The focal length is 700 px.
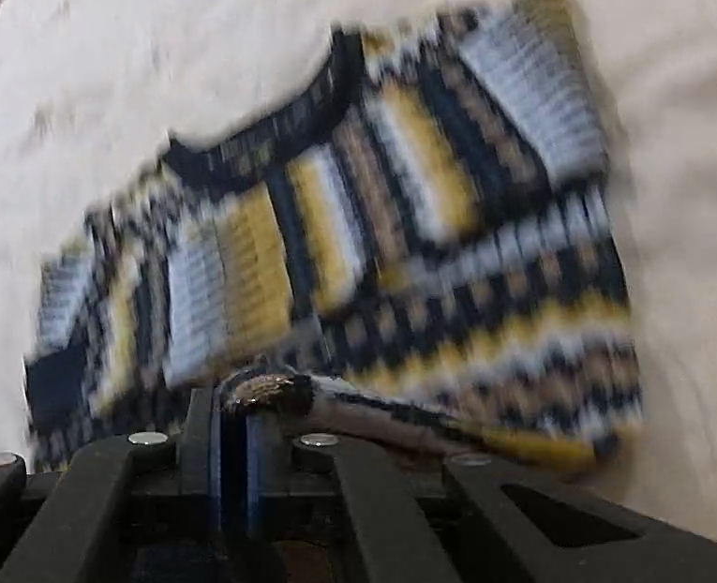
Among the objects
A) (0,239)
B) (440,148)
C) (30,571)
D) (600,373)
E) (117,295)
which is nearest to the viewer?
(30,571)

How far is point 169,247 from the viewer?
0.450 metres

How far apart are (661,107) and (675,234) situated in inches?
2.50

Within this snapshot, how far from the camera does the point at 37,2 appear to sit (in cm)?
104.7

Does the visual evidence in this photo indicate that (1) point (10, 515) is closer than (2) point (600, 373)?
Yes

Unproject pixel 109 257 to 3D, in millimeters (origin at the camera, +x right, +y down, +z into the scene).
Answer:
(-181, -24, 491)

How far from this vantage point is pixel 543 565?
2.67 inches

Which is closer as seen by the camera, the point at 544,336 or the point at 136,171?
the point at 544,336

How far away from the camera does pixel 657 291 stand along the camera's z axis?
0.846 ft

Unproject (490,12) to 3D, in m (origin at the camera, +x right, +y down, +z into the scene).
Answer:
(0.080, -0.156, 0.376)

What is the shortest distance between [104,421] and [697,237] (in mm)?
329

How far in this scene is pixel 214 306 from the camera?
38.8 centimetres

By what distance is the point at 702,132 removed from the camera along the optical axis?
0.270 meters

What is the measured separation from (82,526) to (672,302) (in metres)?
0.237

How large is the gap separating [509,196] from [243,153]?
0.220 meters

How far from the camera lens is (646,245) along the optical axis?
269 millimetres

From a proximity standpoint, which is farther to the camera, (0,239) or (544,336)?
(0,239)

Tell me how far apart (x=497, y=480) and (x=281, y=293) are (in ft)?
0.915

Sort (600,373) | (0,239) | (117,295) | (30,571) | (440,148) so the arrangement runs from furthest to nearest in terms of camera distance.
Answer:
(0,239) → (117,295) → (440,148) → (600,373) → (30,571)

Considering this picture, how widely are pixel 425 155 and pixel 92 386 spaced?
0.816ft

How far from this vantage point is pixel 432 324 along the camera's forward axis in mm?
305

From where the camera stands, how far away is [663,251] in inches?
10.38

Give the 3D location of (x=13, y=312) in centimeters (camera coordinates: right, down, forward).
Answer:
(-29.3, 2.0, 55.2)
